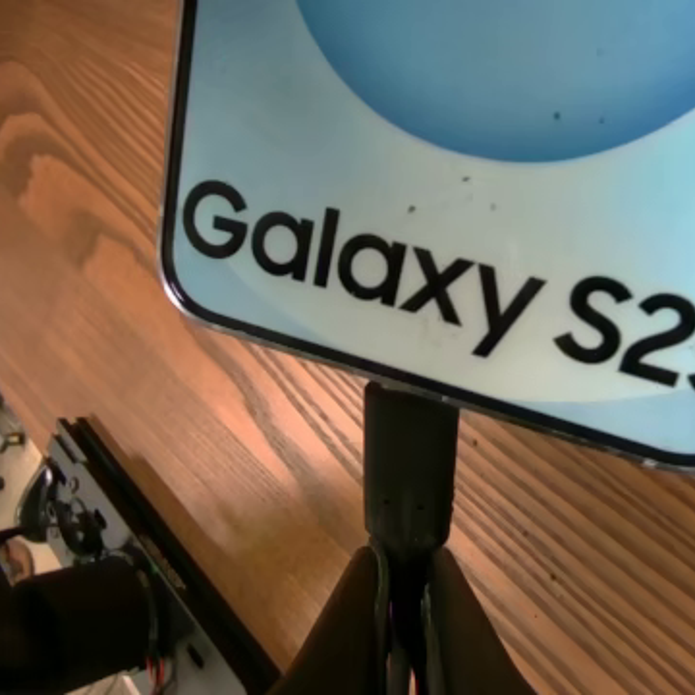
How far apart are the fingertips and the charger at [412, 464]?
It measures 2.2 cm.
